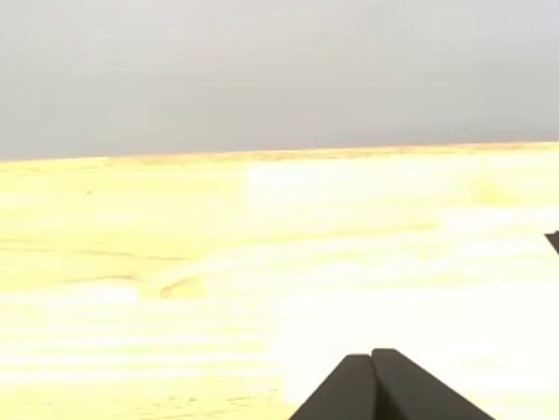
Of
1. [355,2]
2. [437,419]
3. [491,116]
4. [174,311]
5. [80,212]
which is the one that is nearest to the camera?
[437,419]

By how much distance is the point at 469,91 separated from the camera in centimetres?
104.2

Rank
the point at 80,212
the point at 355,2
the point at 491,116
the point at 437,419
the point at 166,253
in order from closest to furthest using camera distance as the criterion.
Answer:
the point at 437,419, the point at 166,253, the point at 80,212, the point at 355,2, the point at 491,116

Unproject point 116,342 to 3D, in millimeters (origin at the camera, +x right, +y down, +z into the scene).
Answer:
(-76, 62, 314)

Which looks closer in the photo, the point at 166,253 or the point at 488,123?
the point at 166,253

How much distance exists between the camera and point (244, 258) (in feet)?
1.220

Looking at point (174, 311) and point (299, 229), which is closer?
point (174, 311)

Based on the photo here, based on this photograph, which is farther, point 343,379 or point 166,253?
point 166,253

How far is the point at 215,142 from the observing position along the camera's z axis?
3.487 feet

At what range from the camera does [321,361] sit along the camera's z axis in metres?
0.300

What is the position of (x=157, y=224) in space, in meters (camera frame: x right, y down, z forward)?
(-0.073, 0.009, 0.405)

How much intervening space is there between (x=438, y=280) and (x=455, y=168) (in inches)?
5.40

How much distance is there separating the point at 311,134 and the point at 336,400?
39.12 inches

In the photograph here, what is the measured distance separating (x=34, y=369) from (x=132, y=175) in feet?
0.619

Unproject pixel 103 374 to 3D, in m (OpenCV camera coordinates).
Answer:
(-0.078, 0.073, 0.296)

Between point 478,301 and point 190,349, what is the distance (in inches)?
5.75

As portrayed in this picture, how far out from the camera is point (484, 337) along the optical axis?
0.312m

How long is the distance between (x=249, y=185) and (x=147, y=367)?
0.176 metres

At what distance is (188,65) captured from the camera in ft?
3.289

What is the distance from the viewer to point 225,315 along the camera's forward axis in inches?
12.99

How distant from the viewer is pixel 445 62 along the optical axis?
3.343ft

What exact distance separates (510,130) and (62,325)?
0.909 meters

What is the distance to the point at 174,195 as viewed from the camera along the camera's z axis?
437 mm
